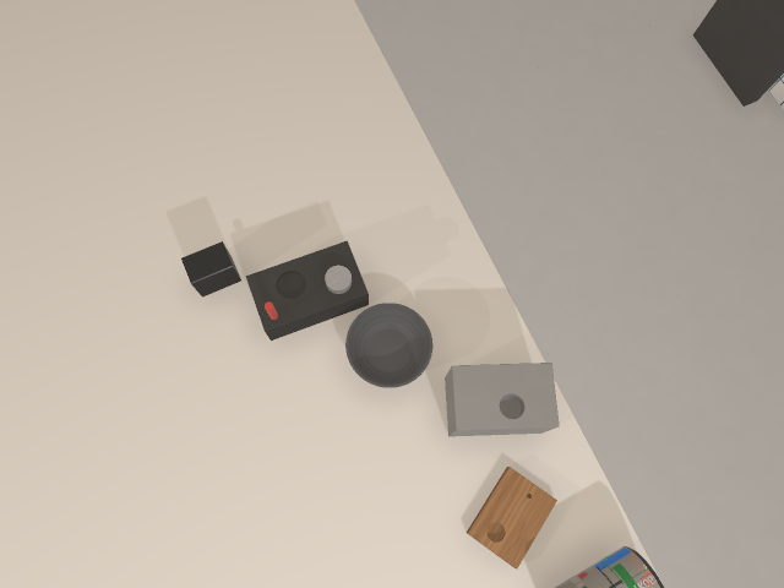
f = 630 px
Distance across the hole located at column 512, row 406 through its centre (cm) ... 2.8
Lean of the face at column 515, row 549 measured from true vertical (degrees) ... 90
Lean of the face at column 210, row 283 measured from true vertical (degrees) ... 1
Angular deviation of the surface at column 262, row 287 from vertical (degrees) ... 90
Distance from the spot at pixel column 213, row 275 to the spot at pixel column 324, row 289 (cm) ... 13.3
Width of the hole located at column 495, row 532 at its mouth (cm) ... 2.1
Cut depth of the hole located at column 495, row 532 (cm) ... 0.7
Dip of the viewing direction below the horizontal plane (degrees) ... 72
